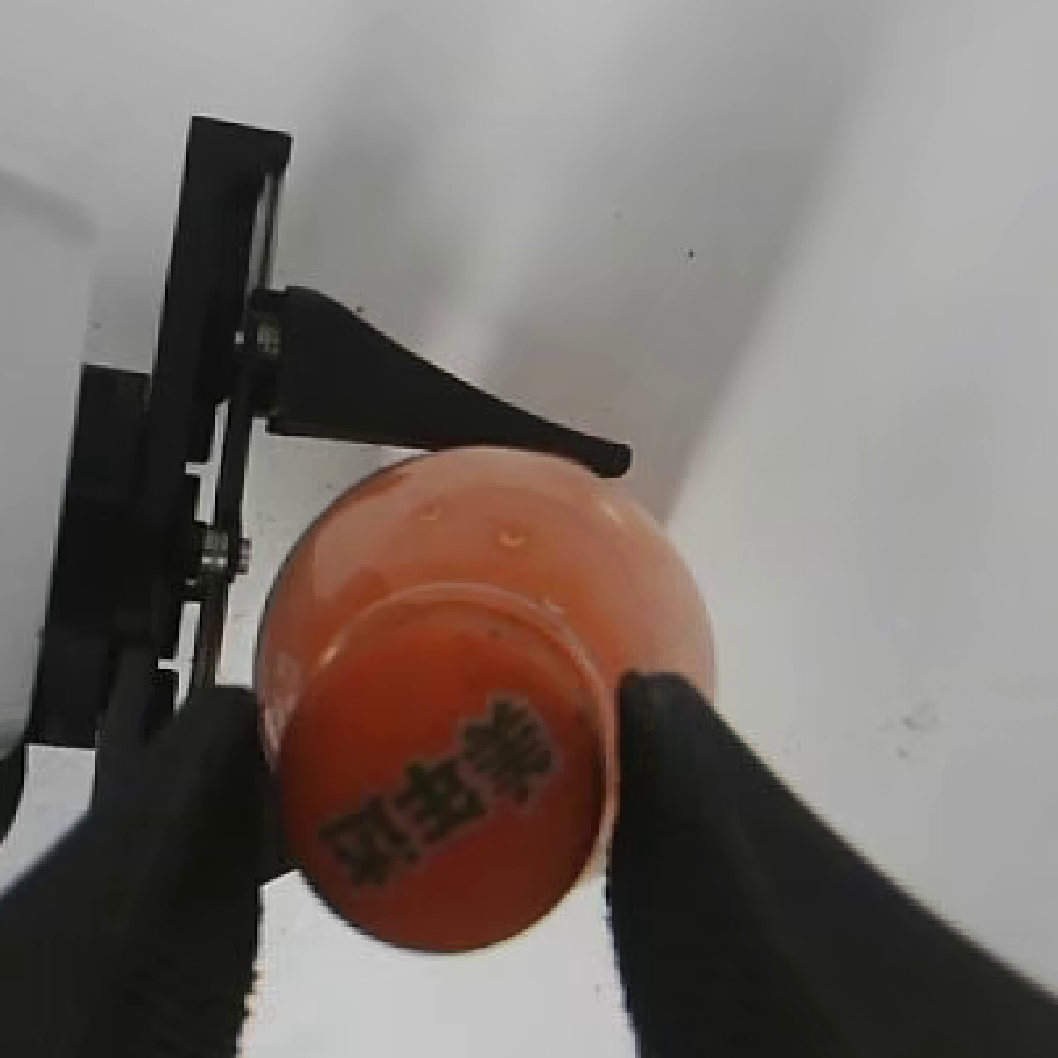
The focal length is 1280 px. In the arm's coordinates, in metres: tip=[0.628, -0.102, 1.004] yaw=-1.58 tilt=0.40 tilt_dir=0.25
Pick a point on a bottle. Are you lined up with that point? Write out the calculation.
Bottle: pixel (458, 615)
Spot straight below the gripper: (437, 784)
Error right in the image ≈ 0.003 m
Error up in the image ≈ 0.016 m
Image right, in the arm's axes = (cos(yaw), sin(yaw)) = (cos(-1.58), sin(-1.58)) = (-0.009, -1.000)
Image up, in the arm's axes = (-sin(yaw), cos(yaw)) = (1.000, -0.009)
Move = error right × image right + error up × image up = 0.003 × (-0.009, -1.000) + 0.016 × (1.000, -0.009) = (0.016, -0.003) m
New position = tip + move = (0.628, -0.102) + (0.016, -0.003) = (0.644, -0.105) m
Length of the move = √(0.016² + (-0.003)²) = 0.016 m
Lined up (within 0.02 m)? 0.016 < 0.02, so yes
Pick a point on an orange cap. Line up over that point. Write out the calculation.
Orange cap: pixel (439, 765)
Spot straight below the gripper: (437, 784)
Error right in the image ≈ 0.001 m
Error up in the image ≈ 0.003 m
Image right, in the arm's axes = (cos(yaw), sin(yaw)) = (cos(-1.58), sin(-1.58)) = (-0.009, -1.000)
Image up, in the arm's axes = (-sin(yaw), cos(yaw)) = (1.000, -0.009)
Move = error right × image right + error up × image up = 0.001 × (-0.009, -1.000) + 0.003 × (1.000, -0.009) = (0.003, -0.001) m
New position = tip + move = (0.628, -0.102) + (0.003, -0.001) = (0.631, -0.103) m
Length of the move = √(0.003² + (-0.001)²) = 0.003 m
Lined up to begin with (within 0.02 m)? 0.003 < 0.02, so yes
